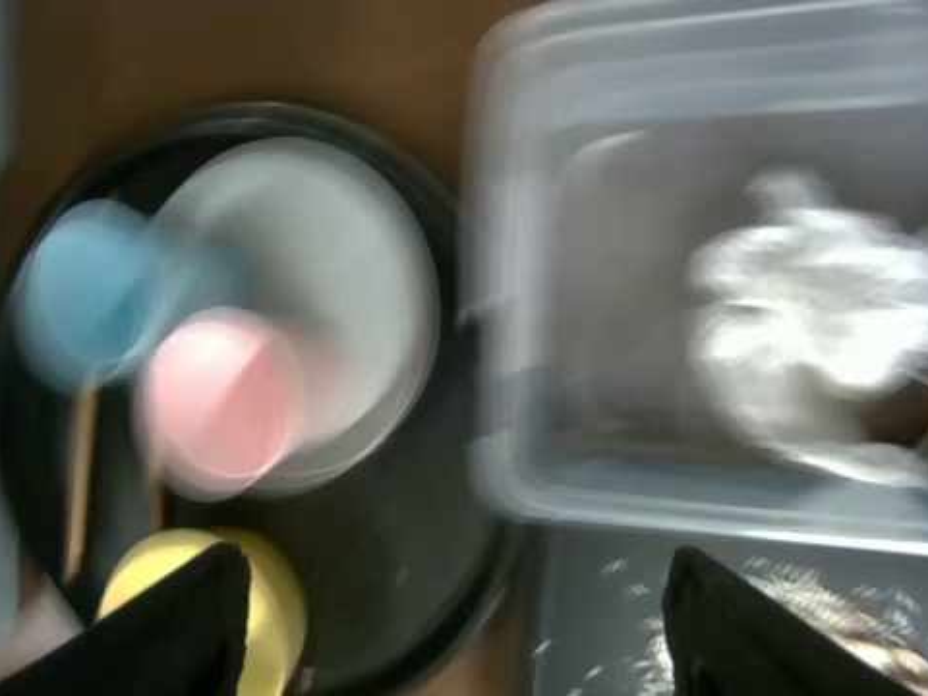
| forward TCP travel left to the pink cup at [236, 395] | 17.5 centimetres |
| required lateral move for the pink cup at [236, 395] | left |
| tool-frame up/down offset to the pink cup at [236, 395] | down by 6.6 centimetres |
